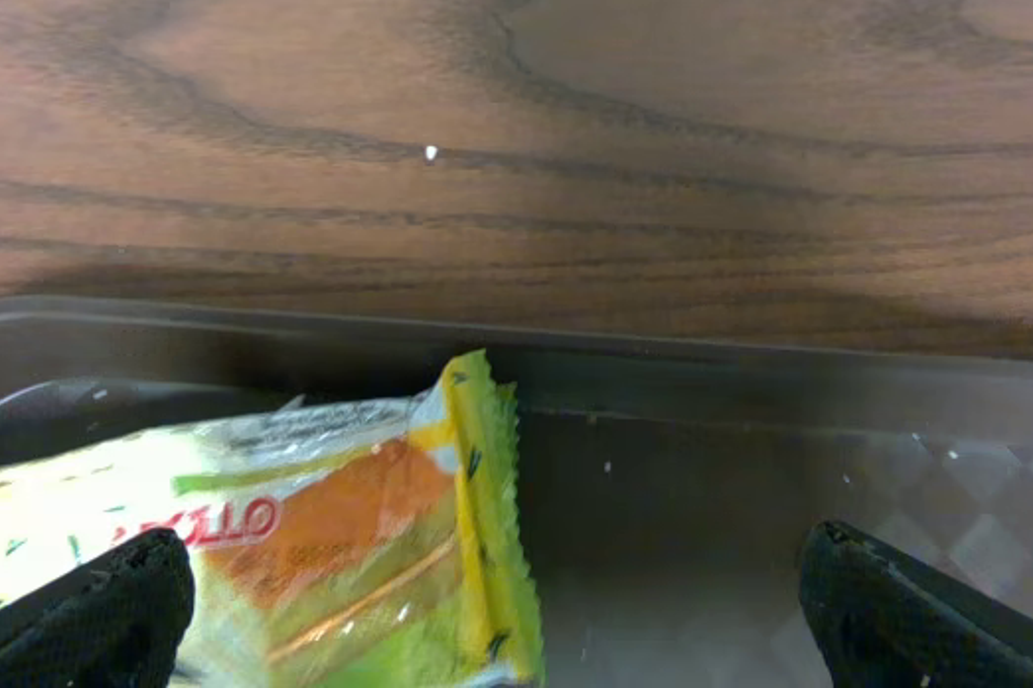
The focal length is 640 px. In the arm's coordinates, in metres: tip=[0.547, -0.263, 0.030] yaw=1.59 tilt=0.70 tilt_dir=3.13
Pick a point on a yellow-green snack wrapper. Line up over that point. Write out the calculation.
Yellow-green snack wrapper: at (338, 503)
Spot straight below the gripper: (482, 554)
Error right in the picture: about -0.026 m
Error up in the picture: about 0.007 m
Picture right, in the arm's axes = (cos(yaw), sin(yaw)) = (cos(1.59), sin(1.59)) = (-0.019, 1.000)
Picture up, in the arm's axes = (-sin(yaw), cos(yaw)) = (-1.000, -0.019)
Move = error right * picture right + error up * picture up = -0.026 * (-0.019, 1.000) + 0.007 * (-1.000, -0.019) = (-0.007, -0.026) m
Goal = tip + move = (0.547, -0.263) + (-0.007, -0.026) = (0.540, -0.289) m
Distance to move = sqrt((-0.007)^2 + (-0.026)^2) = 0.027 m
Lined up before moving (within 0.02 m)? 0.027 >= 0.02, so no
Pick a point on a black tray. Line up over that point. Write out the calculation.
Black tray: at (704, 447)
Spot straight below the gripper: (482, 554)
Error right in the picture: about 0.045 m
Error up in the picture: about 0.019 m
Picture right, in the arm's axes = (cos(yaw), sin(yaw)) = (cos(1.59), sin(1.59)) = (-0.019, 1.000)
Picture up, in the arm's axes = (-sin(yaw), cos(yaw)) = (-1.000, -0.019)
Move = error right * picture right + error up * picture up = 0.045 * (-0.019, 1.000) + 0.019 * (-1.000, -0.019) = (-0.020, 0.045) m
Goal = tip + move = (0.547, -0.263) + (-0.020, 0.045) = (0.527, -0.218) m
Distance to move = sqrt((-0.020)^2 + 0.045^2) = 0.049 m
Lined up before moving (within 0.02 m)? 0.049 >= 0.02, so no
